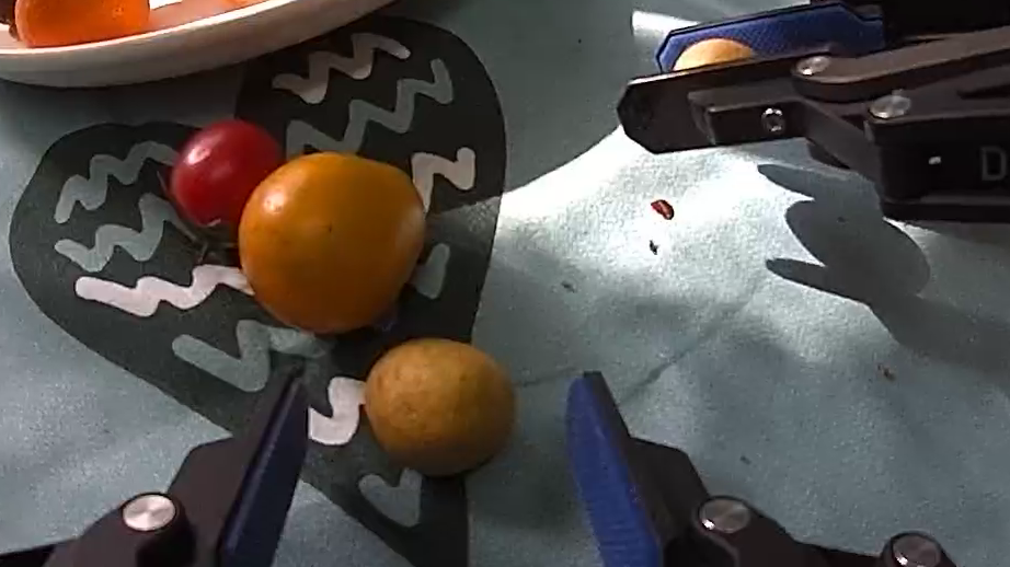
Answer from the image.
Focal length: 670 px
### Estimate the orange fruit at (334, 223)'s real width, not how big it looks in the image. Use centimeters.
3.7 cm

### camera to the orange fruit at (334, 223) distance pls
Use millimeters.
131 mm

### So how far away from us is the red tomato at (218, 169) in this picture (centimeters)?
14.9 cm

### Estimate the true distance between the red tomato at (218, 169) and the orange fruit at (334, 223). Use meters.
0.037 m

